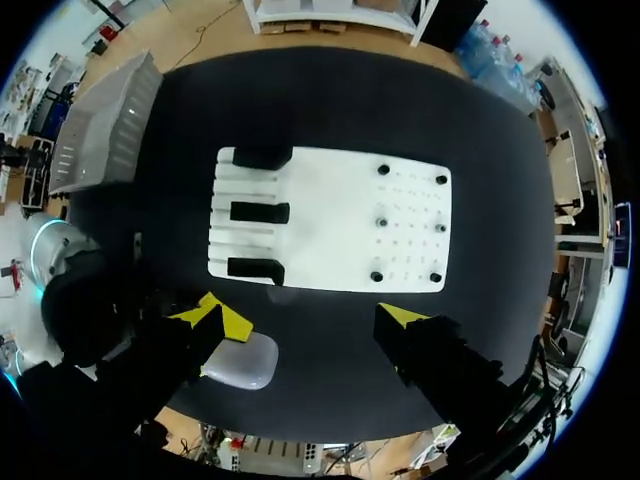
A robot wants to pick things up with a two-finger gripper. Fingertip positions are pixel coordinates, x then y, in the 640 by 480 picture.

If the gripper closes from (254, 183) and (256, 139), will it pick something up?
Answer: Yes

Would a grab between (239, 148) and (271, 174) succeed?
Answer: No

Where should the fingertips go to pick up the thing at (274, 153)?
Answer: [[262, 180], [269, 141]]

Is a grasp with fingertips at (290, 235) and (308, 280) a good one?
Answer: No

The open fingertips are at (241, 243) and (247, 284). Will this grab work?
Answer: Yes

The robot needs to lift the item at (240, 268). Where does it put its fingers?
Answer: [[259, 283], [260, 248]]

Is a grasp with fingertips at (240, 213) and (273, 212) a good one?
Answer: No

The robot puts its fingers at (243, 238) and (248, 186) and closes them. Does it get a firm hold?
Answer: Yes

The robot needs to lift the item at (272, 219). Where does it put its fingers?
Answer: [[261, 232], [264, 193]]

